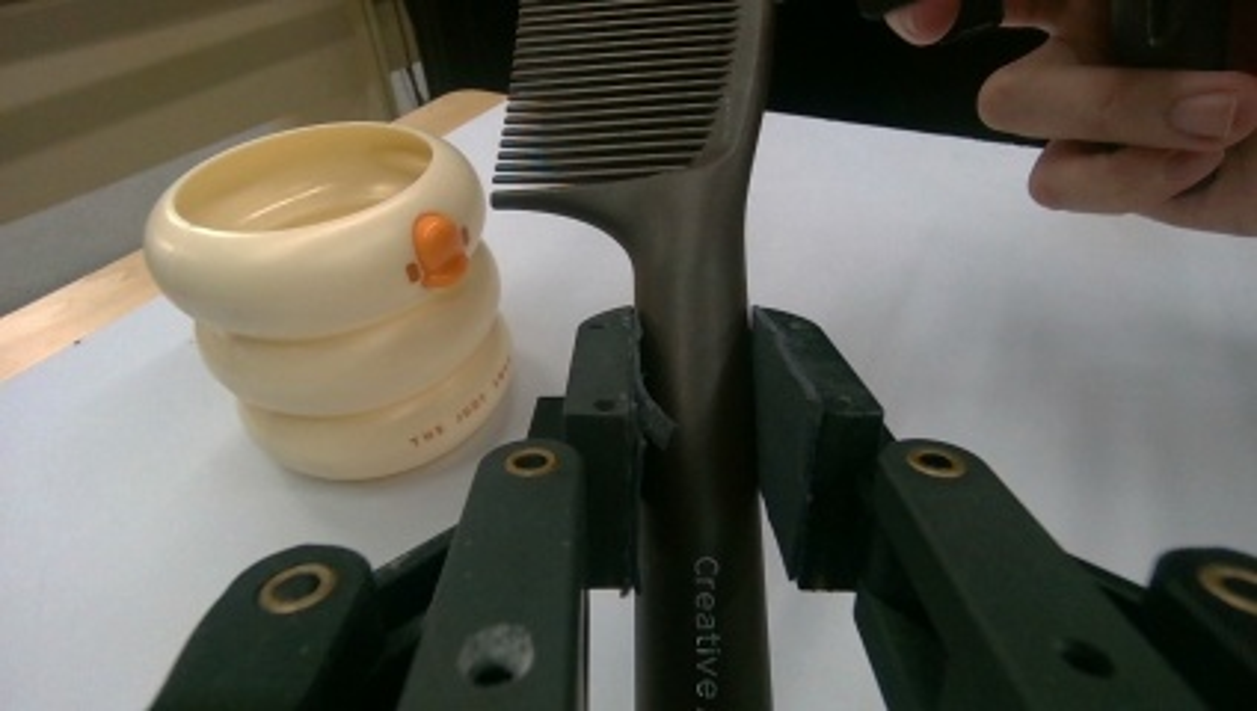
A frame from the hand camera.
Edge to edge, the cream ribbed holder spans 4 in.
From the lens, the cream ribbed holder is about 7 in away.
